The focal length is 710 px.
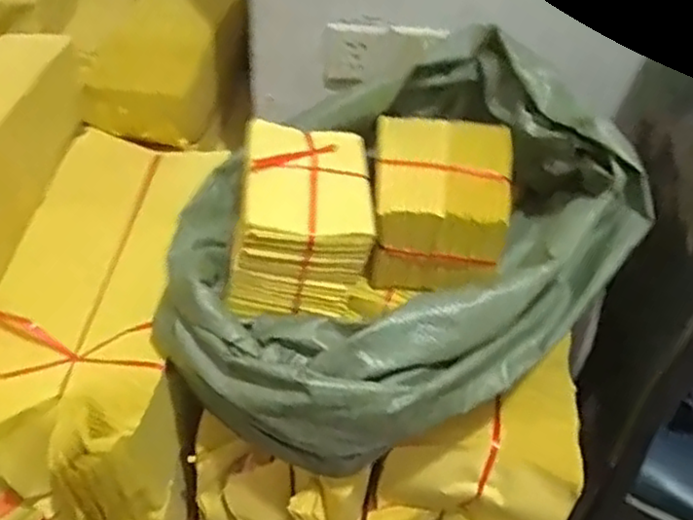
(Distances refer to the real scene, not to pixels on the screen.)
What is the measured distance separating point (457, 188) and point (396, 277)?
119 millimetres

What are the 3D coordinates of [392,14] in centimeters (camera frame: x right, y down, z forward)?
(6.3, -33.4, 96.6)

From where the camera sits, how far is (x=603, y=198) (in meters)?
0.761

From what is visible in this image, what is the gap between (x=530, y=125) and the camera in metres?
0.818

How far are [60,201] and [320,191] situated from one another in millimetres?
504

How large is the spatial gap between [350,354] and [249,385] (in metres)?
0.102

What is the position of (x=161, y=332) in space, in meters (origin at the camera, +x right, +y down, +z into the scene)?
(-0.206, 0.081, 0.790)

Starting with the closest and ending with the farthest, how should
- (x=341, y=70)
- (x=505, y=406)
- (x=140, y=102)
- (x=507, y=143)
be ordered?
(x=507, y=143)
(x=505, y=406)
(x=341, y=70)
(x=140, y=102)

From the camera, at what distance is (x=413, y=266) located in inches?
30.04

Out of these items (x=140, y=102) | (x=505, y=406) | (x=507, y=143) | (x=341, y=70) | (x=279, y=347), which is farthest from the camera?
(x=140, y=102)

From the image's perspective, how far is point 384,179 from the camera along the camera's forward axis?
755mm

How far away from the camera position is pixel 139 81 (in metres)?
1.175

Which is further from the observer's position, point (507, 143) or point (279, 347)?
point (507, 143)

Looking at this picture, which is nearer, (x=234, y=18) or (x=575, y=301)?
(x=575, y=301)

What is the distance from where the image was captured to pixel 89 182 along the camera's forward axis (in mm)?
1055

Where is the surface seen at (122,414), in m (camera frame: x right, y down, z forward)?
(-0.243, 0.167, 0.771)

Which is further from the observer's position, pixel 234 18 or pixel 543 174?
pixel 234 18

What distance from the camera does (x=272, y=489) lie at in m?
0.894

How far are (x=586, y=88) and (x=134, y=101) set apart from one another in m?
0.708

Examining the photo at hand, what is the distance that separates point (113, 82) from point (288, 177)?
0.580 meters

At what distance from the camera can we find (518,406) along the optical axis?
0.912m

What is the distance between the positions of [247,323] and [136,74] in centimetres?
62.6

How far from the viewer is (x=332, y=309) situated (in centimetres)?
74.0
